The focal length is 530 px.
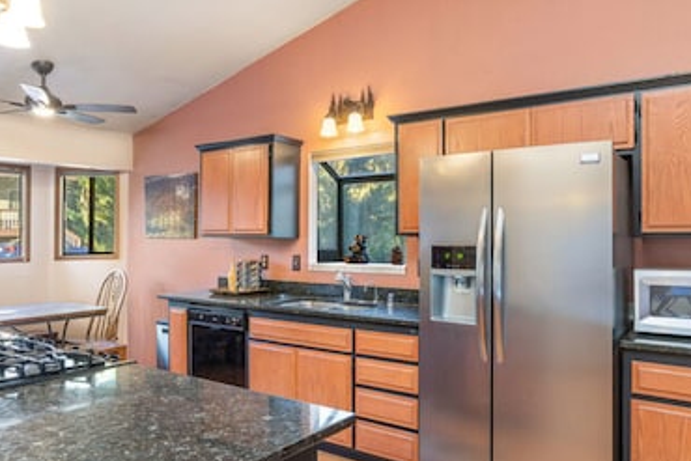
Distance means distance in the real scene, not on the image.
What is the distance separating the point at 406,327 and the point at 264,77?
266 centimetres

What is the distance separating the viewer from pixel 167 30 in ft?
13.1

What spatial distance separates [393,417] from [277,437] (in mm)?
1992

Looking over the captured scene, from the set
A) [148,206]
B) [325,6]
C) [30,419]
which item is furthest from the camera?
[148,206]

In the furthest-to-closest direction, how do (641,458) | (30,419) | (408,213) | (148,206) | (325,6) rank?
1. (148,206)
2. (325,6)
3. (408,213)
4. (641,458)
5. (30,419)

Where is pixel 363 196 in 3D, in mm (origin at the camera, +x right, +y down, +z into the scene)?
(138, -256, 4170)

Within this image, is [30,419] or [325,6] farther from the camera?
[325,6]

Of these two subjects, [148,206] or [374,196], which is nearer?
[374,196]

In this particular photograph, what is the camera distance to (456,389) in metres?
2.76

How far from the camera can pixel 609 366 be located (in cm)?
236

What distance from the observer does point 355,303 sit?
153 inches

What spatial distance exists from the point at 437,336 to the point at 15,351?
194cm

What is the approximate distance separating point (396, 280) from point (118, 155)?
3432mm

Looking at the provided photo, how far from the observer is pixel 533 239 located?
8.35ft

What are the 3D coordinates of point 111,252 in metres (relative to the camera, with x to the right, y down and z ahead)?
(-2.53, 0.25, 5.74)

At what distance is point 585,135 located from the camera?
2.80 metres

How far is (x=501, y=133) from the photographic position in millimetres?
3050

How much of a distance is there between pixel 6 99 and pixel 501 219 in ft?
13.5

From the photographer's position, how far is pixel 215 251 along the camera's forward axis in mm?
4957

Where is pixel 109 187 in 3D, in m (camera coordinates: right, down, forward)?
(-2.55, -0.46, 5.76)

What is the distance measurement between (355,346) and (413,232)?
81 centimetres

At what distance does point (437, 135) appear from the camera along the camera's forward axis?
10.8ft

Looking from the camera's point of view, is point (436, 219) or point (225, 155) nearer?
point (436, 219)
